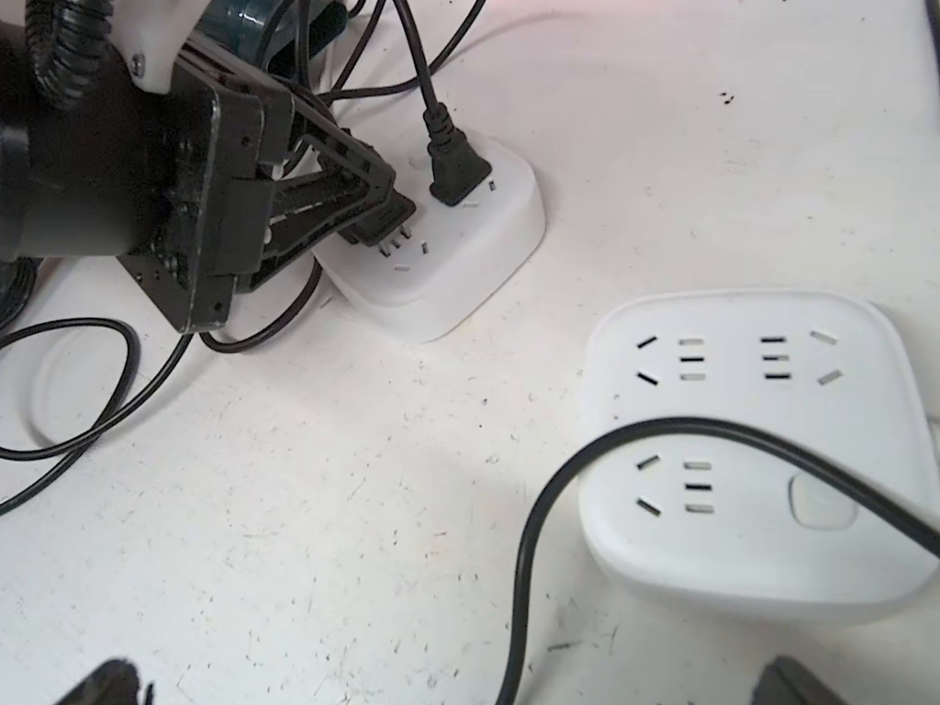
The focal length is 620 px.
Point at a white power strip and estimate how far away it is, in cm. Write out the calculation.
Pixel: (419, 281)
Edge pixels: (362, 311), (518, 157)
Span in the image = sqrt((518 - 362)^2 + (311 - 157)^2) = 219 px
Actual span ≈ 9.8 cm
Distance from the camera = focal length * actual span / span in the image = 620 * 9.8 / 219 = 27.7 cm
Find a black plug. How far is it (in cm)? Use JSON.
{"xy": [462, 170], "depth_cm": 27.6}
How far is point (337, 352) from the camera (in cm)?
29.7
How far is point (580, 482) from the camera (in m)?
0.196
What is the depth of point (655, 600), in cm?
19.8
